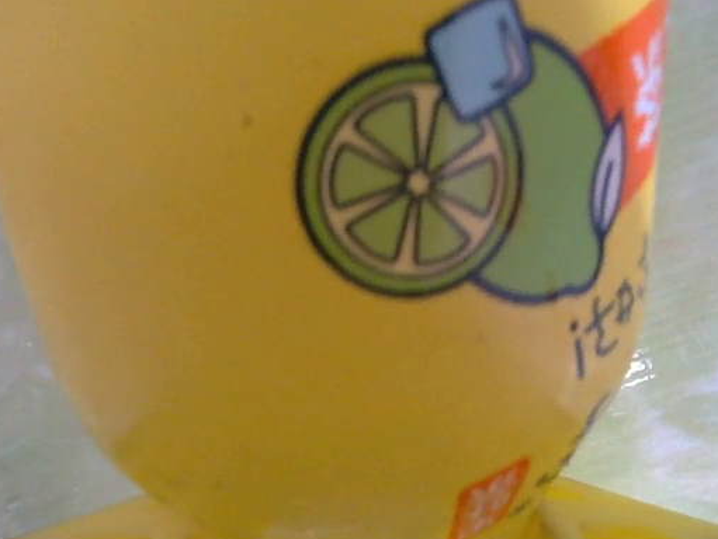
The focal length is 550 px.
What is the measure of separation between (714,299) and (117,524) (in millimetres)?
102

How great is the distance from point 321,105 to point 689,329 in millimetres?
83

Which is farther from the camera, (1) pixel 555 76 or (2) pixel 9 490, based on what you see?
(2) pixel 9 490

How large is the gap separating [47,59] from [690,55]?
9.2 cm

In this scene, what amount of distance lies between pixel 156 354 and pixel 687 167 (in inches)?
3.46

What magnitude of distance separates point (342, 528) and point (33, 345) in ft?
0.290

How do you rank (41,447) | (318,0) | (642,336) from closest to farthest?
(318,0), (642,336), (41,447)

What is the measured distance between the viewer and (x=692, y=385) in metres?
0.099

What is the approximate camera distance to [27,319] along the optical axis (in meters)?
0.114

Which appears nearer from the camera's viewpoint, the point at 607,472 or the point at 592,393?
the point at 592,393

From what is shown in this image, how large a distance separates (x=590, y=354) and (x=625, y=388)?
0.049 m

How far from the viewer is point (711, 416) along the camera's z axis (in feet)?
0.328

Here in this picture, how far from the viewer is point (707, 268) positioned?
9.5 cm

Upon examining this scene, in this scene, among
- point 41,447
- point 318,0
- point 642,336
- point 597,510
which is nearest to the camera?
point 318,0

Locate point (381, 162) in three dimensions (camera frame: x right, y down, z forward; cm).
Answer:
(0.2, -1.0, 5.1)

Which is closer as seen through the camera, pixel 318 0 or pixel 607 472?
pixel 318 0

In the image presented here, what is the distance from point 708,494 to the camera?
10.3 cm

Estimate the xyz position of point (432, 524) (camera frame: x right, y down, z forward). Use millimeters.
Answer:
(8, 28, 60)

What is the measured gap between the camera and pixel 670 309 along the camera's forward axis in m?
0.097

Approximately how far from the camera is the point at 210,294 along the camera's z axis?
0.172 ft

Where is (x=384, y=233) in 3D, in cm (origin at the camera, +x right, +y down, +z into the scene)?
(0.2, -0.3, 5.2)

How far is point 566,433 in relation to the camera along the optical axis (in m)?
0.061

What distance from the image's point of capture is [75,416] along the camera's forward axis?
0.117 meters
